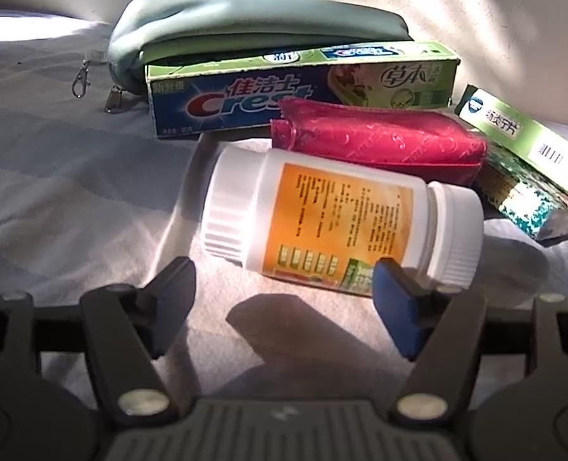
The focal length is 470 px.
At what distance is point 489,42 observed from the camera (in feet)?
1.398

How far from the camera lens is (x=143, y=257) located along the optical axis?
0.192 m

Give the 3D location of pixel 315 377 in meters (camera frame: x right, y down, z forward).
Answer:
(0.011, 0.052, 0.160)

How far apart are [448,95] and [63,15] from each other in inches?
17.12

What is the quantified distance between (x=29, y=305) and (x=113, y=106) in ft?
0.757

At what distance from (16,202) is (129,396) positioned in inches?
6.84

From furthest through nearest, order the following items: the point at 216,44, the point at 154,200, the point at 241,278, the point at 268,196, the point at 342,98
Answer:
the point at 342,98, the point at 216,44, the point at 154,200, the point at 241,278, the point at 268,196

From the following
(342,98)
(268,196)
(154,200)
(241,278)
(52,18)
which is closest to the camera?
(268,196)

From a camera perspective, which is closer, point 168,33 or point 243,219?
point 243,219

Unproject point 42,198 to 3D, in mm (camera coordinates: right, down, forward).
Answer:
(-116, -12, 207)

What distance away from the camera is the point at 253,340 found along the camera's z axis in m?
0.170

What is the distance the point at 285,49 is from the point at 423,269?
172 mm

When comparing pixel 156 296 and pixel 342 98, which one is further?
pixel 342 98

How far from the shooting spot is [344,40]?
28.9 cm

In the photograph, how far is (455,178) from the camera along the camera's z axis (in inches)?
8.68

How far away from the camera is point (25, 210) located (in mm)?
198

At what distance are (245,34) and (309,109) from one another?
0.075m

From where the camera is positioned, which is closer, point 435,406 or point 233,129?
point 435,406

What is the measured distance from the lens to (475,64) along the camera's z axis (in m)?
0.443

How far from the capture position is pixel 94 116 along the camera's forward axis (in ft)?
0.924

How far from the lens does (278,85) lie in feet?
0.876

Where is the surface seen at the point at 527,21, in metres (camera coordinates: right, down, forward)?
(0.253, -0.205, 0.405)

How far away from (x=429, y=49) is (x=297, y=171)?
0.583 ft
